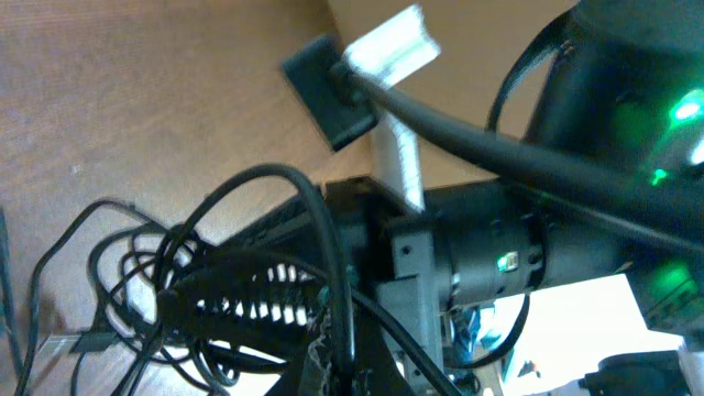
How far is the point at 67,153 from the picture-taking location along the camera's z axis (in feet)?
0.877

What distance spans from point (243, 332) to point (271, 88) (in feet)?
1.455

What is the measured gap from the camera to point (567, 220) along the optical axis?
0.150m

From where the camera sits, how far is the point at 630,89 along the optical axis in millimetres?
102

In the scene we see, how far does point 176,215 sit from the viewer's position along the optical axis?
342mm

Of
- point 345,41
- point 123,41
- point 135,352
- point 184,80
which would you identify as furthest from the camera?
point 345,41

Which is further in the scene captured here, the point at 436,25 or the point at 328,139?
the point at 436,25

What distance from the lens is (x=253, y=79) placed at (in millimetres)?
487

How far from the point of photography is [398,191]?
141mm

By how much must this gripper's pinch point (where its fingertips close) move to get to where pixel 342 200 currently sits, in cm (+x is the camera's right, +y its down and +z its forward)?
(-0.3, -3.3, 4.9)

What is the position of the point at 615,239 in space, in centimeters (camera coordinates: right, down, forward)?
(11.4, 1.8, 15.4)

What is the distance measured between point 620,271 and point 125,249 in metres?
0.338

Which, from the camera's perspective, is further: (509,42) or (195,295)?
(509,42)

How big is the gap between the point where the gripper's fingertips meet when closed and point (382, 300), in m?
0.031

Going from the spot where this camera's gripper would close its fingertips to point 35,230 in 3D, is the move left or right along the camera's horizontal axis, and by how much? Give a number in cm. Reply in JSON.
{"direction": "left", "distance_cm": 21.6}

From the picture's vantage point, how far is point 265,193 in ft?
1.525

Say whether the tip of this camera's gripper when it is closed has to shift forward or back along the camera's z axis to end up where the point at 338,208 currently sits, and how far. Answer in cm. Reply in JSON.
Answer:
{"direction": "forward", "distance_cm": 4.4}

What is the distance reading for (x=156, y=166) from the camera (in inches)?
13.09

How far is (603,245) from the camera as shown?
0.153 metres

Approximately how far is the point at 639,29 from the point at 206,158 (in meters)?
0.374

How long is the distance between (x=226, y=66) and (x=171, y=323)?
0.379 metres

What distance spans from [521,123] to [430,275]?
78.8 cm

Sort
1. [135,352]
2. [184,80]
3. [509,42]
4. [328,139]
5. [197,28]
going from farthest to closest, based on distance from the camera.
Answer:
[509,42]
[197,28]
[184,80]
[135,352]
[328,139]

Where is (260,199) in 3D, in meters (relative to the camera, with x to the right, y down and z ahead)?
(-0.118, 0.001, 0.454)

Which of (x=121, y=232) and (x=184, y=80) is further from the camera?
(x=184, y=80)

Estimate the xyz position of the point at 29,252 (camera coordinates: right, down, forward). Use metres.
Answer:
(-0.216, 0.036, 0.236)

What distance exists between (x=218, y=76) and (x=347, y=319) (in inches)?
16.65
